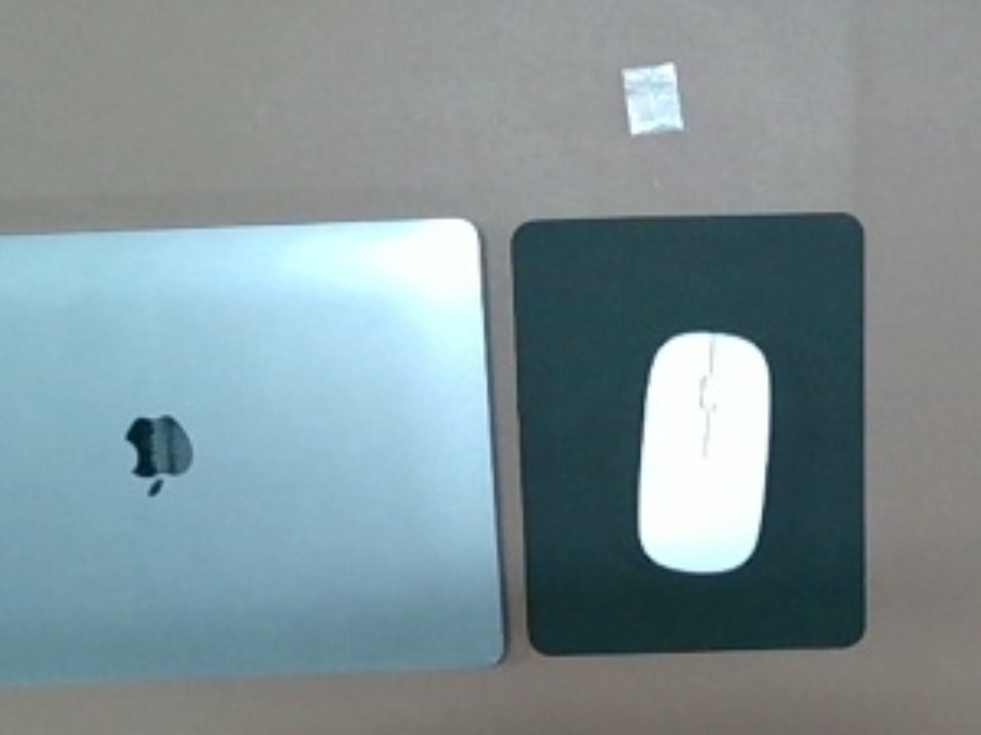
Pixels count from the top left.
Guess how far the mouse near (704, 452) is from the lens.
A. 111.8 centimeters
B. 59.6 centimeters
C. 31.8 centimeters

B. 59.6 centimeters

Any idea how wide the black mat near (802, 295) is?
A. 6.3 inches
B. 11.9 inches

A. 6.3 inches

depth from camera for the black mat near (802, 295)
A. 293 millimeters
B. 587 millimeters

B. 587 millimeters

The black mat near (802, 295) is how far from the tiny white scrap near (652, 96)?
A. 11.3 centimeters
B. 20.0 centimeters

A. 11.3 centimeters

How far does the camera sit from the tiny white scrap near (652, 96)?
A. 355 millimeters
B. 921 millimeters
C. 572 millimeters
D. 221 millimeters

C. 572 millimeters

